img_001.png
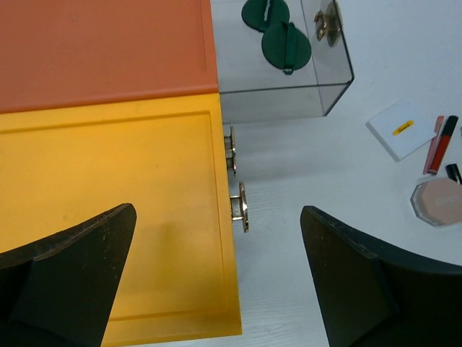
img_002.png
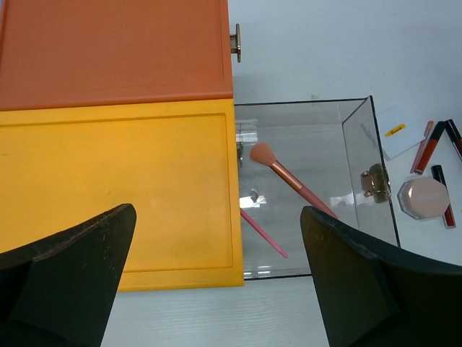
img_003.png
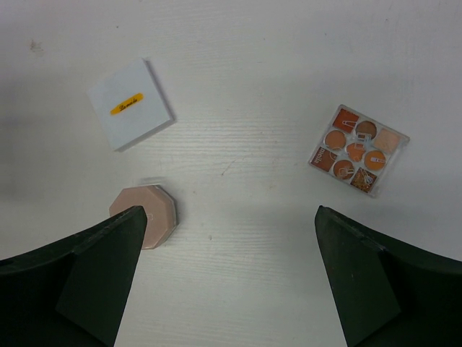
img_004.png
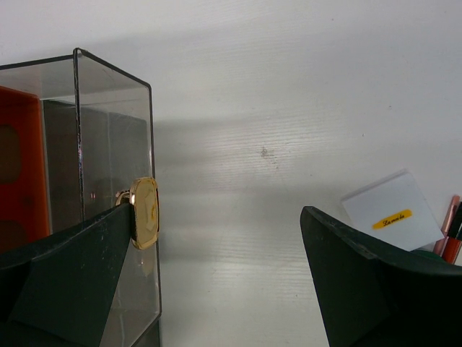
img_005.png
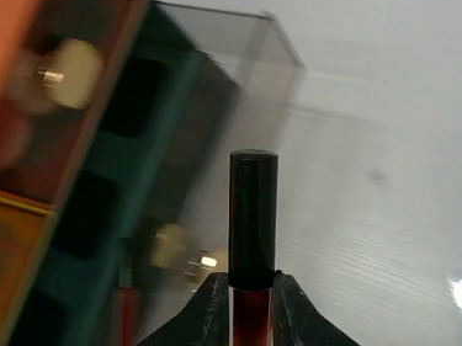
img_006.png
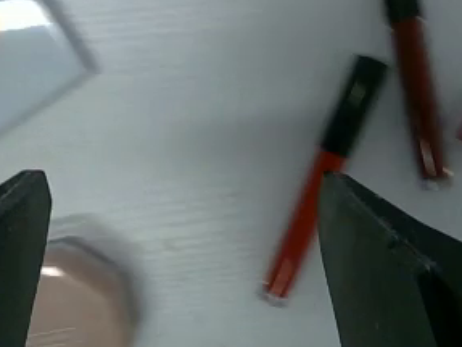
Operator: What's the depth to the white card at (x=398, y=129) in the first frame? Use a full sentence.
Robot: The image puts the white card at (x=398, y=129) in the first frame at a depth of 0.433 m.
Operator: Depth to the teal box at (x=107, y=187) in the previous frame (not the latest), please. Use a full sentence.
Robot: The teal box at (x=107, y=187) in the previous frame (not the latest) sits 0.403 m from the camera.
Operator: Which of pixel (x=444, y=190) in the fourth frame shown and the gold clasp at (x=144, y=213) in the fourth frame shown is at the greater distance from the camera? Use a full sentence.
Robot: Between pixel (x=444, y=190) in the fourth frame shown and the gold clasp at (x=144, y=213) in the fourth frame shown, the greater distance from the camera belongs to pixel (x=444, y=190) in the fourth frame shown.
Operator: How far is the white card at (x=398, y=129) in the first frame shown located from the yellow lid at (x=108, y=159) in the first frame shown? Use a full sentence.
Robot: As the crow flies, the white card at (x=398, y=129) in the first frame shown to the yellow lid at (x=108, y=159) in the first frame shown is 0.425 m.
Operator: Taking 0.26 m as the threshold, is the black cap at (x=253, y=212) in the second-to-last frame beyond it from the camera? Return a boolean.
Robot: False
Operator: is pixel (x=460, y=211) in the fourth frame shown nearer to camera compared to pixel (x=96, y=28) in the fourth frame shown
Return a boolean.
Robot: True
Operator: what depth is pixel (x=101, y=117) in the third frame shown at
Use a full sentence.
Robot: The distance from the camera to pixel (x=101, y=117) in the third frame shown is 0.310 m.
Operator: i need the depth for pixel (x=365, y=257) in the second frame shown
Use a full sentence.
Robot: The range from the camera to pixel (x=365, y=257) in the second frame shown is 0.081 m.
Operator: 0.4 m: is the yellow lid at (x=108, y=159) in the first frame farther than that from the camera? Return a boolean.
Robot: False
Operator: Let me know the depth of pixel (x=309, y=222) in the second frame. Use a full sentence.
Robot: Seen from the camera, pixel (x=309, y=222) in the second frame lies at a depth of 0.136 m.
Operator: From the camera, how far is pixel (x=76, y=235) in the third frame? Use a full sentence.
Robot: The depth at pixel (x=76, y=235) in the third frame is 0.101 m.
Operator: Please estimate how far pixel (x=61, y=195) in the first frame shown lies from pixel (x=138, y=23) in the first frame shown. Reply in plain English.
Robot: Straight-line distance, pixel (x=61, y=195) in the first frame shown to pixel (x=138, y=23) in the first frame shown: 0.147 m.
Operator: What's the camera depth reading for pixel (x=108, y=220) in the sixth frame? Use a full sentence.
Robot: Pixel (x=108, y=220) in the sixth frame appears at a camera distance of 0.265 m.
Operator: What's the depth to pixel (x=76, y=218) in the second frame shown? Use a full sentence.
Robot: Pixel (x=76, y=218) in the second frame shown sits 0.240 m from the camera.
